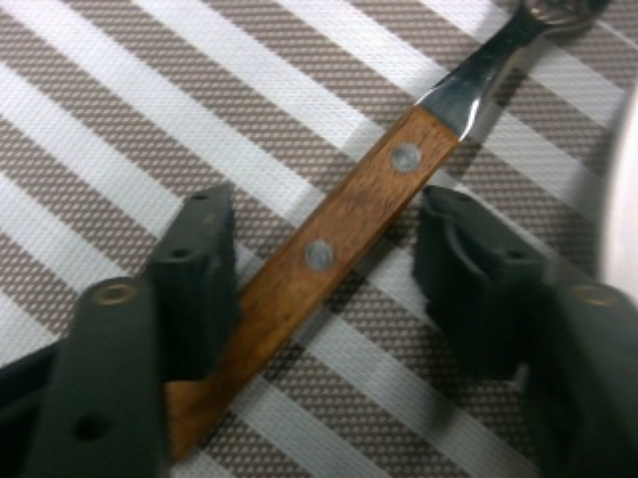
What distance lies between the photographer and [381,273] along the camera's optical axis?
0.353 ft

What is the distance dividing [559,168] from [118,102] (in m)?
0.116

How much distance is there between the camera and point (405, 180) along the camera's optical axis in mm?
94

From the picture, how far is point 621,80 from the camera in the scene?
116 millimetres

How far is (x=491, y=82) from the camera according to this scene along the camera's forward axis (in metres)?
0.103

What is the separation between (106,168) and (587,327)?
0.109 metres

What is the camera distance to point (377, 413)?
10.3 cm

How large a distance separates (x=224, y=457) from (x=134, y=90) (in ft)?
0.314

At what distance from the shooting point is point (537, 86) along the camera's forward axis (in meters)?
0.115

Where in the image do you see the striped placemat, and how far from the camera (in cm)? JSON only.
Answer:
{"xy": [24, 128], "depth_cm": 11.0}

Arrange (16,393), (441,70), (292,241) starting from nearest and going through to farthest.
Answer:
(16,393) < (292,241) < (441,70)

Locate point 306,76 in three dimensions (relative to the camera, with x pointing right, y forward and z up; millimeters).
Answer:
(-4, 114, 43)

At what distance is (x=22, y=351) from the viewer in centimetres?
10.2

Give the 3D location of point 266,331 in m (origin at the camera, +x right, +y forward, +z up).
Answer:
(-0.011, 0.085, -0.018)

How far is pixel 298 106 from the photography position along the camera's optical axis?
113mm

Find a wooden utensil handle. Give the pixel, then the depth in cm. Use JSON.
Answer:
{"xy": [323, 255], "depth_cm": 9.4}

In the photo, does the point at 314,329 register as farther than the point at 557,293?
Yes

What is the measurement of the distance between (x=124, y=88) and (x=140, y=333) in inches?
3.15

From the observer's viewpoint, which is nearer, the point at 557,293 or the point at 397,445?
the point at 557,293
